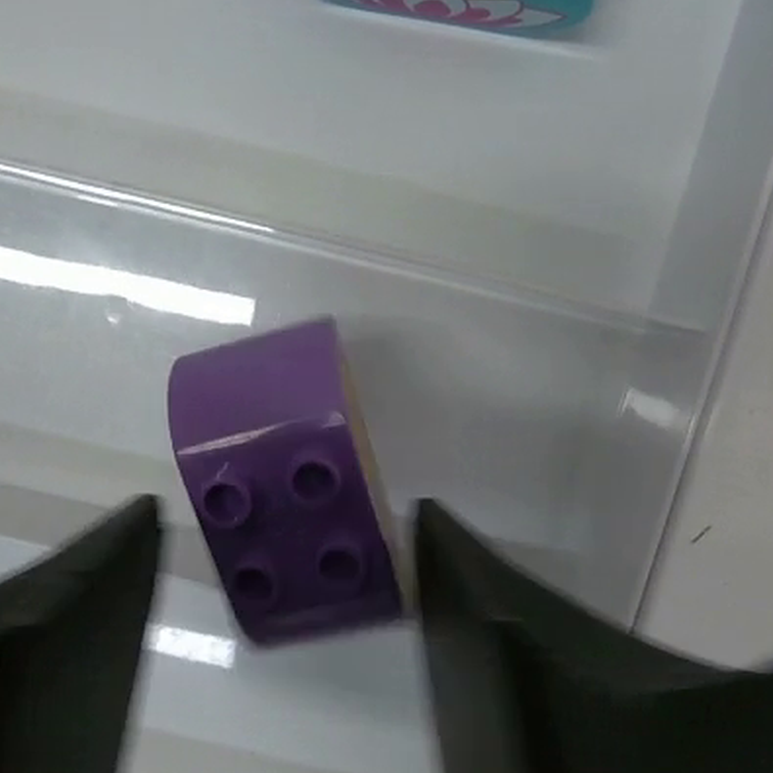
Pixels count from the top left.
[INFO] the loose purple brick width, estimated: 3.1 cm
[INFO] depth at the loose purple brick: 13.2 cm
[INFO] max dimension of the loose purple brick: 5.6 cm
